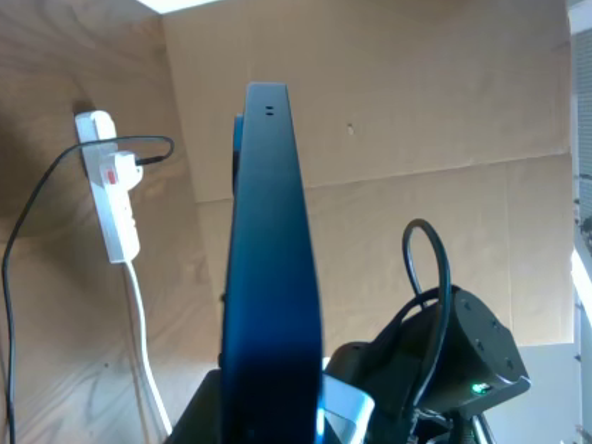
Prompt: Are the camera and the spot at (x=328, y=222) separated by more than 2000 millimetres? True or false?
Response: False.

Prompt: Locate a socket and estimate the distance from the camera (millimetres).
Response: (x=118, y=189), 610 millimetres

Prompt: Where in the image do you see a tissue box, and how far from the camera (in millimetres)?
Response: Not visible.

